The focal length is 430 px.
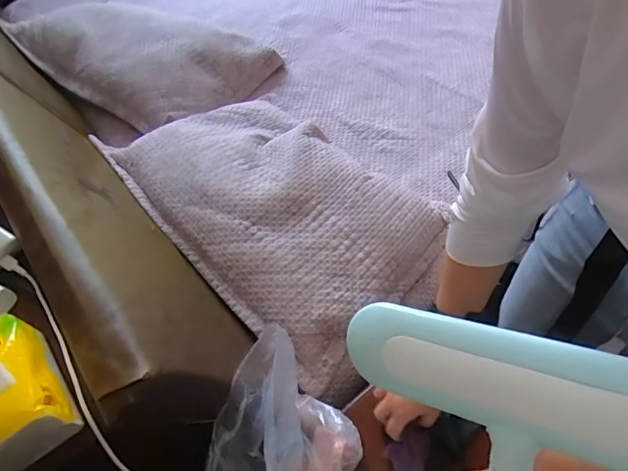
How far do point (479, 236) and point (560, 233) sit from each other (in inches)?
6.08

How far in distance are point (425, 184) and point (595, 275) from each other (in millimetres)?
505

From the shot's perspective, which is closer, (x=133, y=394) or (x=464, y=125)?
(x=133, y=394)

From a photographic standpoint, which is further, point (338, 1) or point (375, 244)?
point (338, 1)

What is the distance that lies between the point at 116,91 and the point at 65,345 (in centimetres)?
79.1

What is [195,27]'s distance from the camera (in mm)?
1050

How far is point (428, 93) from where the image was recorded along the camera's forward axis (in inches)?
43.54

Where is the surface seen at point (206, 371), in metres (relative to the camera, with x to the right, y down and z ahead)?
(-0.118, 0.150, 0.469)

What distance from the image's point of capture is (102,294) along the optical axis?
0.444 meters

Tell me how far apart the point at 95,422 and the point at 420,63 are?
3.703ft

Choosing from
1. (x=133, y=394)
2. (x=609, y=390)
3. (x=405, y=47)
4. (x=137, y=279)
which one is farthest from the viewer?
(x=405, y=47)

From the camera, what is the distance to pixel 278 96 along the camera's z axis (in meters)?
1.120

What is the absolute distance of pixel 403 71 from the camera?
3.814 ft

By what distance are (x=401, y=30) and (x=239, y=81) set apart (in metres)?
0.525

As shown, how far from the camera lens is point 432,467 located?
54.1 centimetres

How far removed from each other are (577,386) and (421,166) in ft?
2.407

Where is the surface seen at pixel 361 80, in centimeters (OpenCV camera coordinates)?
(12.9, -42.5, 116.8)

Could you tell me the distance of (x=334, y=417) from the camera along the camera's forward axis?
57.8cm

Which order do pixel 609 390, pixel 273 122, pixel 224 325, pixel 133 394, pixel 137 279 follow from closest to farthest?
pixel 609 390
pixel 133 394
pixel 137 279
pixel 224 325
pixel 273 122

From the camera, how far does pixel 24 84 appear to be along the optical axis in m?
0.834

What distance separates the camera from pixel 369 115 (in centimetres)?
108.1

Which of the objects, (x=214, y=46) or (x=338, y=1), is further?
(x=338, y=1)

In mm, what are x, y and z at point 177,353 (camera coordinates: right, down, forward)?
(-140, 121, 438)
